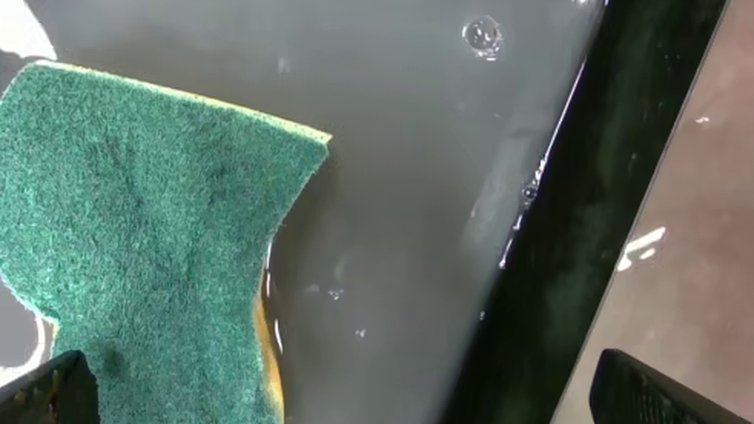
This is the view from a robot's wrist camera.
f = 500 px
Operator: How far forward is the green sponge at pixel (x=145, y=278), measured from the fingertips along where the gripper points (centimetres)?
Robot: 1.7 cm.
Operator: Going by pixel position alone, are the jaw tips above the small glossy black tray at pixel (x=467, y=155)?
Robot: No.
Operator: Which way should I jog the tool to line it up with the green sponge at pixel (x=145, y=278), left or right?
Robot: Pretty sure it's left.
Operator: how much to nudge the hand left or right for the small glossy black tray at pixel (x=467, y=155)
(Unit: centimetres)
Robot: About 4.1 cm right, I think.
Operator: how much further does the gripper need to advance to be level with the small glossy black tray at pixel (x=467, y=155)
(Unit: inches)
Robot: Still 3.2 in.
